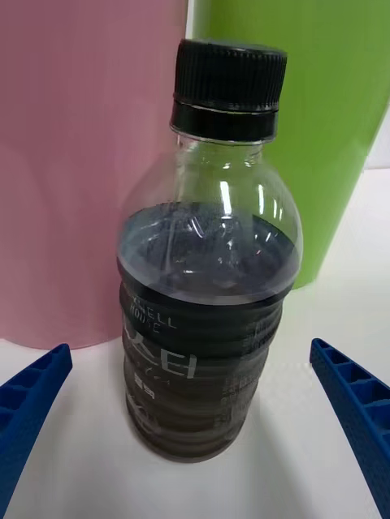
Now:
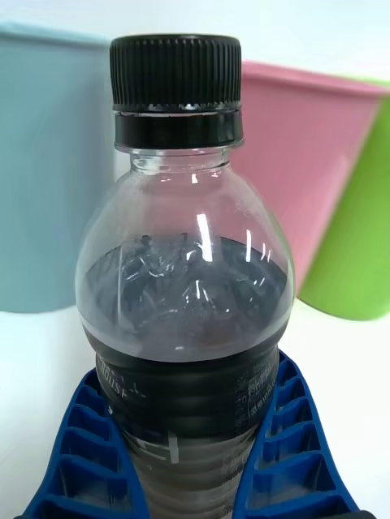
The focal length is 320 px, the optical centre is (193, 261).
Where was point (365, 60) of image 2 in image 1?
out of view
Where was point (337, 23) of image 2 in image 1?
out of view
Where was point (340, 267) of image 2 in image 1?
hidden
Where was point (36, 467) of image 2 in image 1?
out of view
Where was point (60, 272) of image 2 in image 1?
out of view
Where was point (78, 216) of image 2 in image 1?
out of view
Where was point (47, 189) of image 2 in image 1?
out of view
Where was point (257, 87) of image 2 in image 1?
out of view
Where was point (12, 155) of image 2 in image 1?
out of view
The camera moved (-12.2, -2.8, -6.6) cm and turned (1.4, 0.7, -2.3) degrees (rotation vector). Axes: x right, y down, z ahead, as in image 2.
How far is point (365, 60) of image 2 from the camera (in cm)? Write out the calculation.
Match in image 1: out of view, so can't triangulate
Depth by eye ≈ 45.1 cm
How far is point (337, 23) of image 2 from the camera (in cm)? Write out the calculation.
Match in image 1: out of view, so can't triangulate
Depth by eye ≈ 41.0 cm
